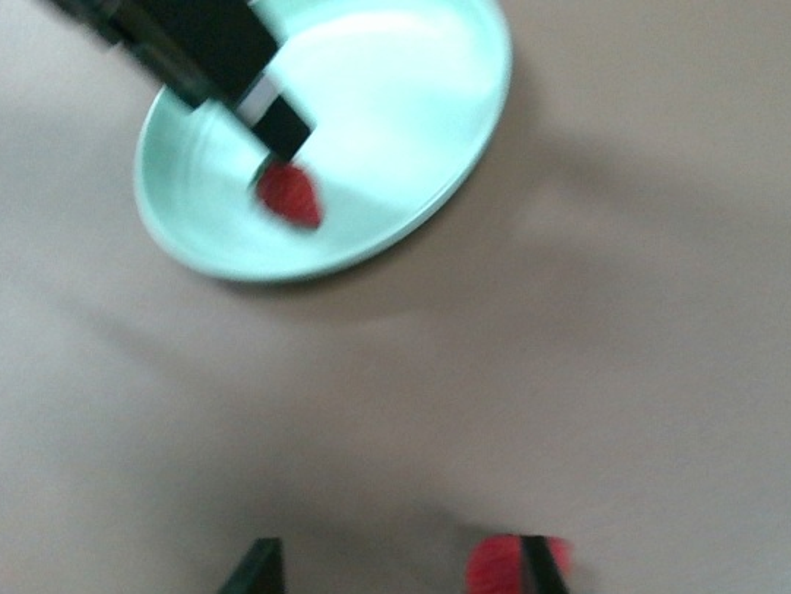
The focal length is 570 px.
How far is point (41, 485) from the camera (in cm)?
26.5
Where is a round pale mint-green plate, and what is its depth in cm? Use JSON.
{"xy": [399, 81], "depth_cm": 29.4}
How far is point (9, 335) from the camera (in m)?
0.308
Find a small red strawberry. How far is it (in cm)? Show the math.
Pixel: (285, 190)
Endpoints: (259, 174), (321, 210)
Apparent span = sqrt((321 - 259)^2 + (210 - 174)^2) = 72 px
Physical span: about 3.2 cm
Distance = focal length * physical span / apparent span = 570 * 3.2 / 72 = 25.3 cm
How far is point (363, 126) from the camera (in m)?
0.288
